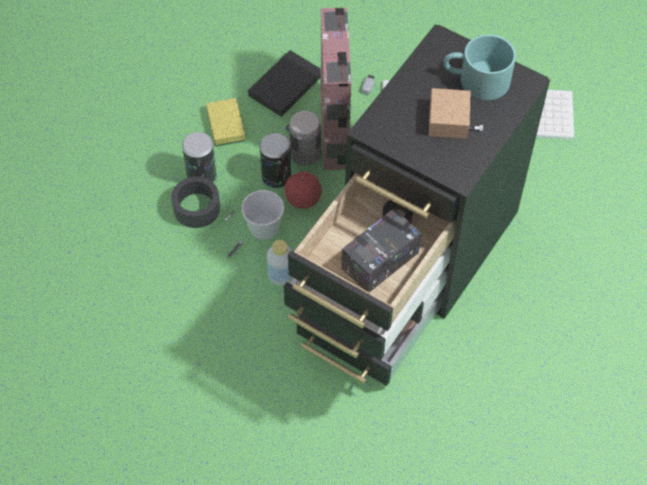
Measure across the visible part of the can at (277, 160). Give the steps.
Physical span ≈ 6.4 cm
Edges: (260, 160), (290, 160)
Span in the image = 290 - 260 = 30 px
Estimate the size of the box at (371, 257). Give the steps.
Physical span ≈ 14.4 cm
Edges: (349, 275), (412, 226)
Span in the image = √((412 - 349)² + (275 - 226)²) = 80 px
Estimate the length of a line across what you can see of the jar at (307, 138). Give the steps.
Physical span ≈ 6.6 cm
Edges: (289, 138), (320, 138)
Span in the image = 320 - 289 = 31 px
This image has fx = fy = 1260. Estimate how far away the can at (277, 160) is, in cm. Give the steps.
Distance from the camera = focal length × physical span / span in the image = 1260 × 6.4 / 30 = 268.8 cm
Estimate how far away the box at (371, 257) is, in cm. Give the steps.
Distance from the camera = focal length × physical span / span in the image = 1260 × 14.4 / 80 = 226.8 cm
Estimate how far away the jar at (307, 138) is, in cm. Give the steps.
Distance from the camera = focal length × physical span / span in the image = 1260 × 6.6 / 31 = 268.3 cm
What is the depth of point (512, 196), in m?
2.570
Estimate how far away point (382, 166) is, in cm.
225.8
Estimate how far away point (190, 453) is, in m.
2.424
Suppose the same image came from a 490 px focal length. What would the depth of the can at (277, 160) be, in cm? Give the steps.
Distance from the camera = focal length × physical span / span in the image = 490 × 6.4 / 30 = 104.5 cm
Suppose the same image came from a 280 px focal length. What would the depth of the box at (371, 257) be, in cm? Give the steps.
Distance from the camera = focal length × physical span / span in the image = 280 × 14.4 / 80 = 50.4 cm
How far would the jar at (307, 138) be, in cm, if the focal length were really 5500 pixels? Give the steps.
Distance from the camera = focal length × physical span / span in the image = 5500 × 6.6 / 31 = 1171.0 cm
